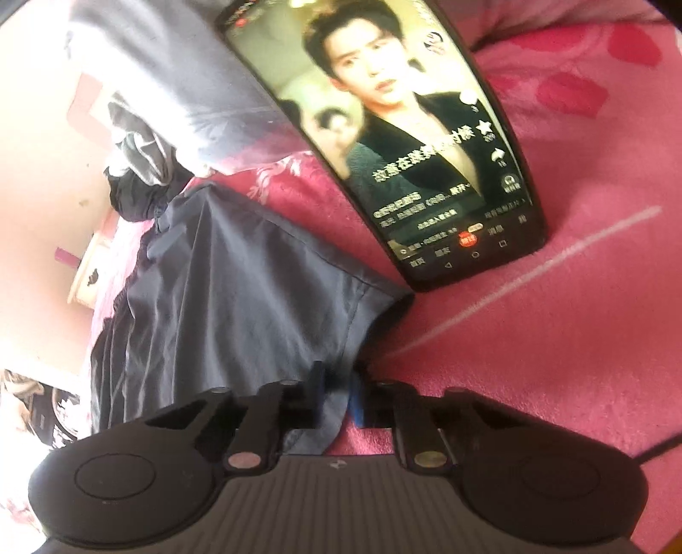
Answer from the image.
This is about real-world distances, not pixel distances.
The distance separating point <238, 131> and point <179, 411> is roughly 145 millimetres.
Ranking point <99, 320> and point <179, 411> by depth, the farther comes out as point <99, 320>.
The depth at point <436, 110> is 96 millimetres.
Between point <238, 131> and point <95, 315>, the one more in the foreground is point <238, 131>.
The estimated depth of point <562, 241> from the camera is 110 millimetres.
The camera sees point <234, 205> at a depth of 278 millimetres.
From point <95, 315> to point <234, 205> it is 711 millimetres.
